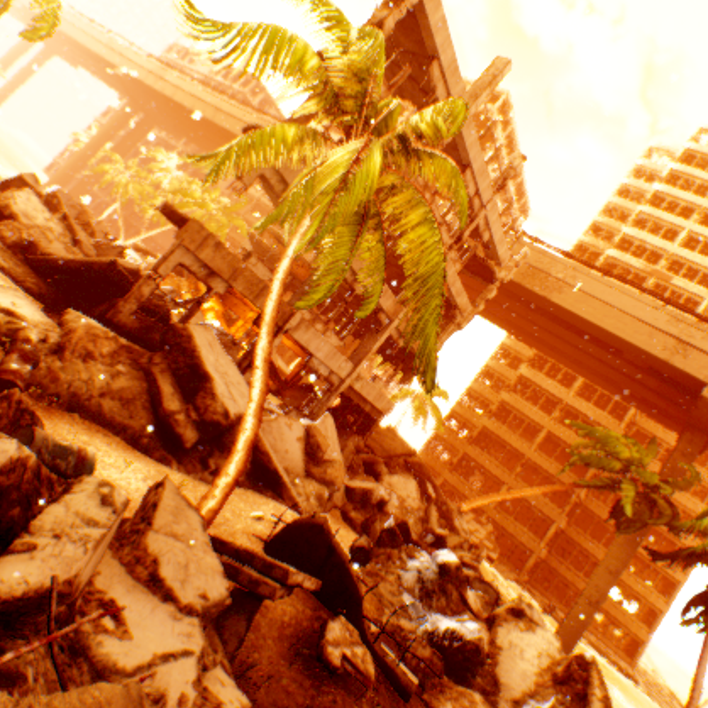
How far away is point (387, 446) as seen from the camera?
28304 millimetres

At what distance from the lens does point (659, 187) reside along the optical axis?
51.8m

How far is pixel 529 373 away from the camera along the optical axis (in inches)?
1981

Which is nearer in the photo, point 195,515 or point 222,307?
point 195,515

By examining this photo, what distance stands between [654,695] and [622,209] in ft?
149

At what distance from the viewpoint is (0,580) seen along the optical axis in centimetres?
391

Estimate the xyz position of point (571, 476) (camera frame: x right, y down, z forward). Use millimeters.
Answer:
(18560, 10145, 46070)

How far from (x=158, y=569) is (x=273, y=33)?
23.2ft

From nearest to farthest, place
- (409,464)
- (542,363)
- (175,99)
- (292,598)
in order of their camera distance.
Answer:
(292,598), (409,464), (542,363), (175,99)

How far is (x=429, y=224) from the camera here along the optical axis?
8398mm

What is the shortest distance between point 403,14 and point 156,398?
11513 mm

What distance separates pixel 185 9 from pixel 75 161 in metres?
70.0

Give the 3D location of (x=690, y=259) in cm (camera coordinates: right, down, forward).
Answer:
(3163, -896, 4813)

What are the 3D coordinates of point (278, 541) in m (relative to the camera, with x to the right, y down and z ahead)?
(-1.35, 3.37, 10.56)

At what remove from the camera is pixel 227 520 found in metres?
10.8

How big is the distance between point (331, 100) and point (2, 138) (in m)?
83.2

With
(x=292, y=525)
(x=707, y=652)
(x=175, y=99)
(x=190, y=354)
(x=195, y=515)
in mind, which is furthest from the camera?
(x=175, y=99)

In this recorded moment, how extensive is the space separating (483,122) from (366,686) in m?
66.5

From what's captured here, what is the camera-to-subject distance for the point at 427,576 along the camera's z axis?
14.3 metres

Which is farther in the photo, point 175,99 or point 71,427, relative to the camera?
point 175,99

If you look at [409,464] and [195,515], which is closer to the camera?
[195,515]

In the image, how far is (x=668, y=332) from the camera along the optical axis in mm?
30249

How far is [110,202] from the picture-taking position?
7866cm
